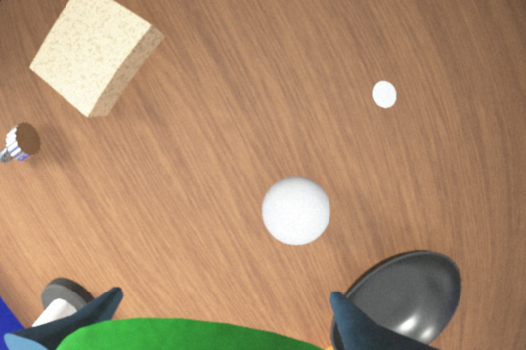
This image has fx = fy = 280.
Question: Approach-axis distance from fingertips to the coin, please.
Answer: ~157 mm

Question: Camera view: the coin left or right of the gripper?
Answer: Right

Question: Along the approach vector, what's the offset from the TCP to the ball?
Answer: ~104 mm

Question: How should I move — left/right, up/down — so the gripper aims at the bowl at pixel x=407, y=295?
Answer: 203 mm right, then 127 mm down

Question: In the gripper's camera frame: up or down to point at pixel x=153, y=157?
Answer: Up

Question: Under 130 mm from my fingertips to the bolt?
Answer: No

Question: how far left or right do the fingers have to go to be in line with the ball
Answer: 44 mm right

Question: Quick check: fingertips to the bowl, along the approach axis, how far?
Answer: ~152 mm

